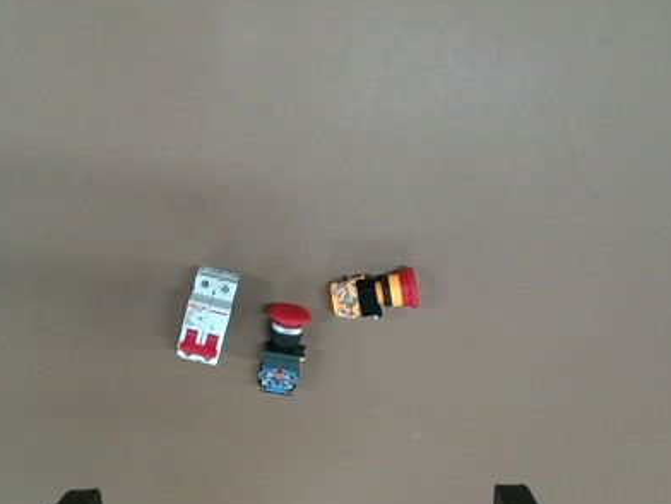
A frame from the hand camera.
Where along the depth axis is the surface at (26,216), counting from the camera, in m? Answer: 0.588 metres
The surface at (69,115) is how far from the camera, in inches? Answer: 22.5 inches
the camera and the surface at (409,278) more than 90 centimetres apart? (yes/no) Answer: no
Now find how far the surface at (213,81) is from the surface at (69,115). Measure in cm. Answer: 12.7 centimetres
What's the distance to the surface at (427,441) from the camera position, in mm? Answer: 646 millimetres
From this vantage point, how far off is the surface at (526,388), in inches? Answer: 25.1 inches
